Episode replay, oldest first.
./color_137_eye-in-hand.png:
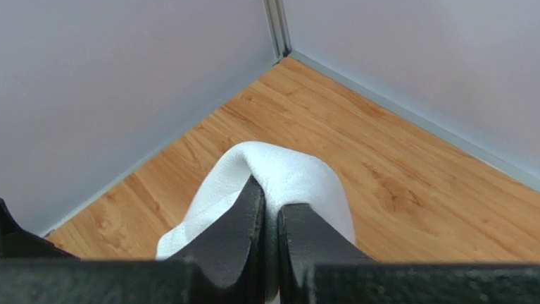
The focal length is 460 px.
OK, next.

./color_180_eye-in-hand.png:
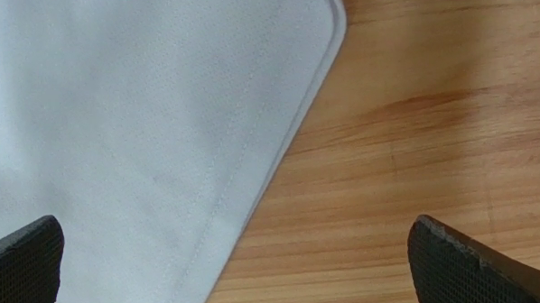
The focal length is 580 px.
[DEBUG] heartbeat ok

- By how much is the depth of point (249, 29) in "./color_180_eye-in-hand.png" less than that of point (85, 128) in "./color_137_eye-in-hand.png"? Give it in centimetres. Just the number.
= 67.5
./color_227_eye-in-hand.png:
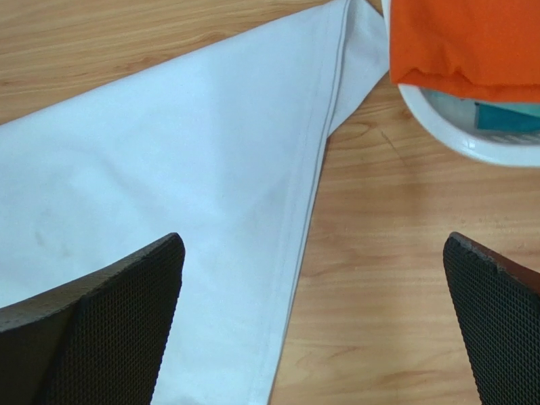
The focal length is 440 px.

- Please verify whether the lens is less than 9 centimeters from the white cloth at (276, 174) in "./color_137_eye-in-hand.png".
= no
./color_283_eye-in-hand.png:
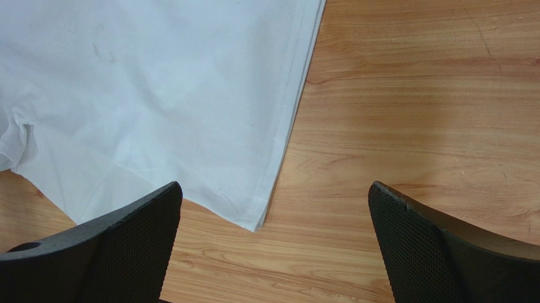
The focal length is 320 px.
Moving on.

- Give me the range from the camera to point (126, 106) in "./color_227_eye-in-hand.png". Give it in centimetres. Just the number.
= 39.3
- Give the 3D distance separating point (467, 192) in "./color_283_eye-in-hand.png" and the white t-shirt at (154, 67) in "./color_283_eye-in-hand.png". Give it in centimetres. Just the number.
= 30.3
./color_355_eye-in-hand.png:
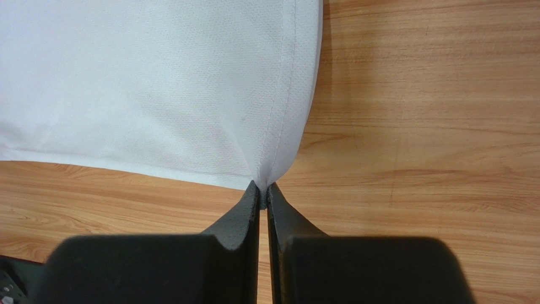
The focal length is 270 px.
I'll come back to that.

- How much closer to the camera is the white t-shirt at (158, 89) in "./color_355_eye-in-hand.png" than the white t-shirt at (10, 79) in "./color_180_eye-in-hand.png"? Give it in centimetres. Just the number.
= 3.3
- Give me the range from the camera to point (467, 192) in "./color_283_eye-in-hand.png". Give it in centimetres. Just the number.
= 22.6
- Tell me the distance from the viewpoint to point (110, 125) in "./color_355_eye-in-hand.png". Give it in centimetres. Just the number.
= 19.7
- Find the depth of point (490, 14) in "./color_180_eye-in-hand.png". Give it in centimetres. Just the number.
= 17.5
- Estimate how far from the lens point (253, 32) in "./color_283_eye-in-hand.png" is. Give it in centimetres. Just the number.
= 27.0
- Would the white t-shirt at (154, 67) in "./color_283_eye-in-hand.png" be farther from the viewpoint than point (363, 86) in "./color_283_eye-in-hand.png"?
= yes
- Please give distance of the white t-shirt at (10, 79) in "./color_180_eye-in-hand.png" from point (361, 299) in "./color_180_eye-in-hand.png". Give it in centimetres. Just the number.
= 15.2
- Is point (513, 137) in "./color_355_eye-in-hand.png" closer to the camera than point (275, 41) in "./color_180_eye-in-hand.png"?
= yes
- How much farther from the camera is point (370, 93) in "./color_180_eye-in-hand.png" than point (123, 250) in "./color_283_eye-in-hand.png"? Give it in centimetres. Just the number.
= 9.6
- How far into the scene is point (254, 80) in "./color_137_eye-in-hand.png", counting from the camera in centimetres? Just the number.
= 107.9
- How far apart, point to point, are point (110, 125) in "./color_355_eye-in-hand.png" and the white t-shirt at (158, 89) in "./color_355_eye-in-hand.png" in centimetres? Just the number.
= 5.6
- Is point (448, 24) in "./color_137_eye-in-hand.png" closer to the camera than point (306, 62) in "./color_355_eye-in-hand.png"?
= no
